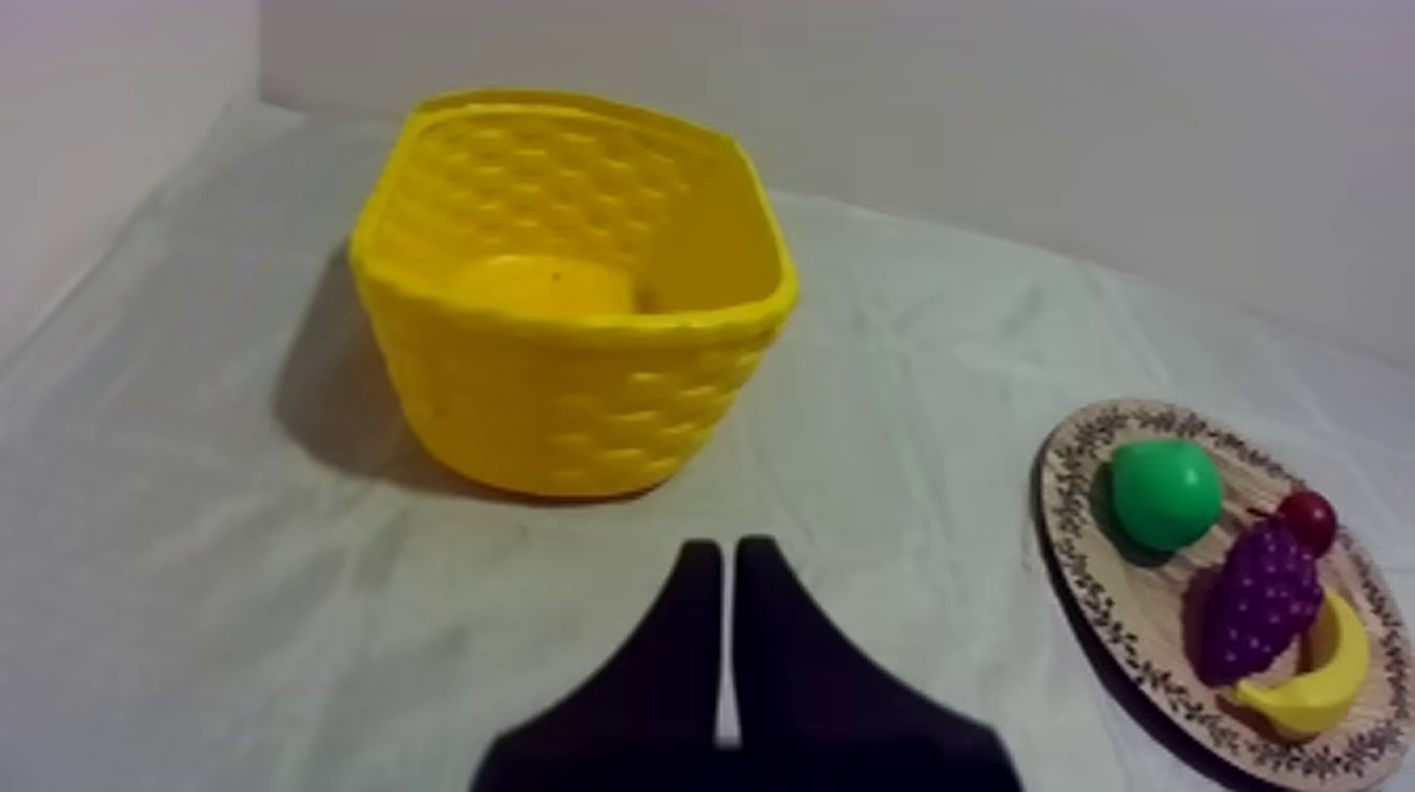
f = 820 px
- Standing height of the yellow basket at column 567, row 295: 11.3 cm
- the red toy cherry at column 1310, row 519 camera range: 42.7 cm
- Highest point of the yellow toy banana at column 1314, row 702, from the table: 4.2 cm
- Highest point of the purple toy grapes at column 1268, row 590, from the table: 5.5 cm
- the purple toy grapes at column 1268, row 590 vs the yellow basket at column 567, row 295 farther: the yellow basket
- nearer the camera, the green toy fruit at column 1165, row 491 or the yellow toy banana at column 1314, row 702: the yellow toy banana
